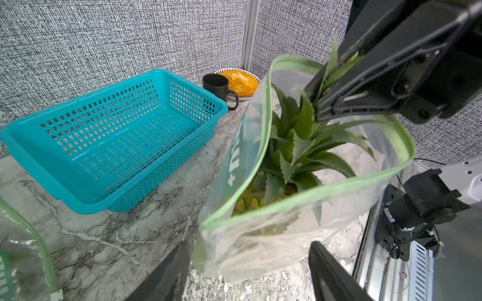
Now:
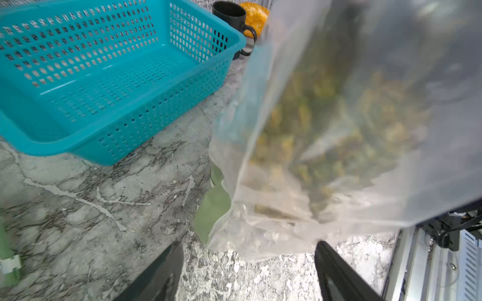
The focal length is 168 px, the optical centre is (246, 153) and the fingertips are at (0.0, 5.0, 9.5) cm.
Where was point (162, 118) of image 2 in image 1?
[166, 171]
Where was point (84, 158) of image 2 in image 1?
[108, 209]
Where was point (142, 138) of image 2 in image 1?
[151, 188]
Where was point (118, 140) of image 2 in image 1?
[134, 193]
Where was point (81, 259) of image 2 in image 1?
[105, 290]
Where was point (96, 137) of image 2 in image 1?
[121, 195]
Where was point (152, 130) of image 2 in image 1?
[158, 181]
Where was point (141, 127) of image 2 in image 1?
[150, 181]
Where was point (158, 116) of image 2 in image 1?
[163, 170]
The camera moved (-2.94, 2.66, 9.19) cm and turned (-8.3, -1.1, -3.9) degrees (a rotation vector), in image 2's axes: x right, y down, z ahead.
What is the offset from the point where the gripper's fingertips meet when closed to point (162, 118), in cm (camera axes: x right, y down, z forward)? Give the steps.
Same point in image 1: (166, 171)
Lens distortion: small, but non-square pixels can throw off triangulation
Depth by eye ≈ 27.5 cm
Right of the camera ≈ -13.8 cm
Down from the camera ≈ -5.4 cm
From the fingertips = (right, down, depth) − fingertips = (-13.8, -5.4, 27.5) − (0.0, 5.0, 9.5) = (-13.8, -10.4, 18.0) cm
Between the fingers? no
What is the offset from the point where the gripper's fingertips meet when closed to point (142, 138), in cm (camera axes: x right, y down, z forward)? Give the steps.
Same point in image 1: (151, 188)
Lens distortion: small, but non-square pixels can throw off triangulation
Depth by eye ≈ 27.2 cm
Right of the camera = (x − centre x) × depth ÷ focal length = (142 − 246) × 27.2 ÷ 168 = -16.8 cm
Down from the camera = (y − centre y) × depth ÷ focal length = (138 − 153) × 27.2 ÷ 168 = -2.4 cm
From the fingertips = (right, down, depth) − fingertips = (-16.8, -2.4, 27.2) − (0.0, 5.0, 9.5) = (-16.8, -7.4, 17.7) cm
Between the fingers? no
